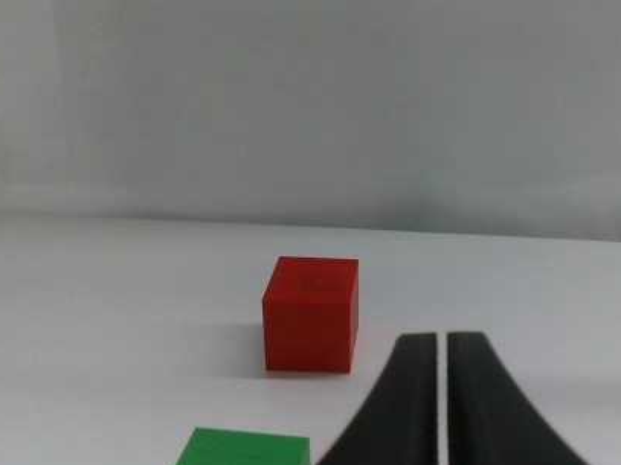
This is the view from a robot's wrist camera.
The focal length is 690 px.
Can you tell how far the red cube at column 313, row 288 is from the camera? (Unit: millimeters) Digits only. 401
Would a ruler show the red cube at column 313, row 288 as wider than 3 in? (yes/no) no
